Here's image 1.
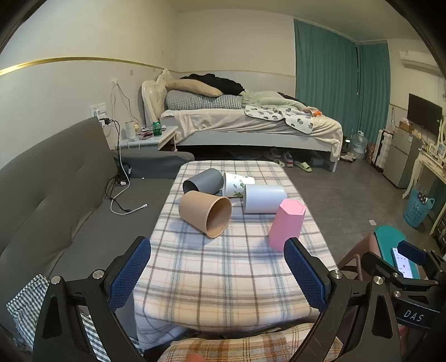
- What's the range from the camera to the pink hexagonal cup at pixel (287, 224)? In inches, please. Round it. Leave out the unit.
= 11
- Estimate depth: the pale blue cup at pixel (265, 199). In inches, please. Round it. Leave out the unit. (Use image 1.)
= 15
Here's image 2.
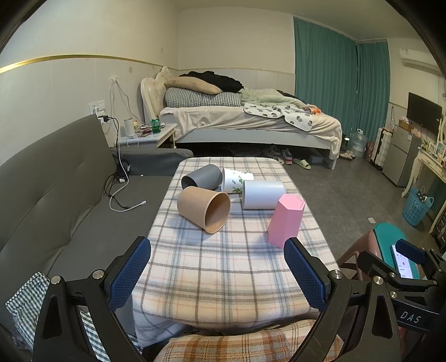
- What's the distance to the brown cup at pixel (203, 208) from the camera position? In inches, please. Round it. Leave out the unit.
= 12
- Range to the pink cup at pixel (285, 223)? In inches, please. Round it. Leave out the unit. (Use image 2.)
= 11
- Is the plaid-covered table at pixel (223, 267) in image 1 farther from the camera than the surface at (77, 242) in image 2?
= nope
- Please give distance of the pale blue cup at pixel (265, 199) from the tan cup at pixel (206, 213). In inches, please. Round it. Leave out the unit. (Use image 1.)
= 6
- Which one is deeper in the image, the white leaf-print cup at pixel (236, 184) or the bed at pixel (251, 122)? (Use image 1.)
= bed
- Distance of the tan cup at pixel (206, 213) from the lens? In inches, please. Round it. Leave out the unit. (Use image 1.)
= 12
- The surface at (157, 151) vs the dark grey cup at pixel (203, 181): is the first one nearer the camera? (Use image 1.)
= nope
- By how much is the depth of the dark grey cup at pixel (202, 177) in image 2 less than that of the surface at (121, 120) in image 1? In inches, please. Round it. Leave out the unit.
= 29
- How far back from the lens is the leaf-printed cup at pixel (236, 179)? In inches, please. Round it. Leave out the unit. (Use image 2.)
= 17
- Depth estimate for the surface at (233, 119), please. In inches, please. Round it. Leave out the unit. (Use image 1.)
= 61
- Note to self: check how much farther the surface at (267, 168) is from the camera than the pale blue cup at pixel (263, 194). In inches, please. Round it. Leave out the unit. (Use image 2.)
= 9
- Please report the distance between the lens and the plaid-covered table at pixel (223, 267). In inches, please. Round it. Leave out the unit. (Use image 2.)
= 11
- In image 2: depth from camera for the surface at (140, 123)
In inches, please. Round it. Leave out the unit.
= 58
